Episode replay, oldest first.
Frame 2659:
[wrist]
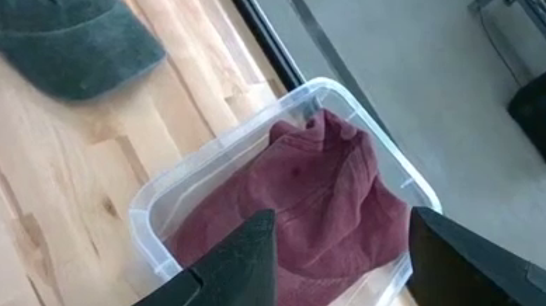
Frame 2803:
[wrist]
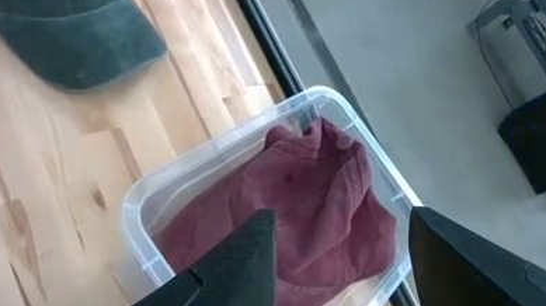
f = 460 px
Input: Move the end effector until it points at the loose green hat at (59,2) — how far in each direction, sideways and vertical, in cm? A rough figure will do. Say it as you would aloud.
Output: Twenty-five centimetres left / four centimetres up.
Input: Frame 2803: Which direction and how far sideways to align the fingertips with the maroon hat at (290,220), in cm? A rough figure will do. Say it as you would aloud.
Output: Three centimetres left.
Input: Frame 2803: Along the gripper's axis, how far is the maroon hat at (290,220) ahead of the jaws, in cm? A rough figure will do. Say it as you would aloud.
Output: Twenty-four centimetres.
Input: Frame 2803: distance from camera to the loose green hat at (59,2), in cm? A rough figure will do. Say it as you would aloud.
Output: Forty-four centimetres.
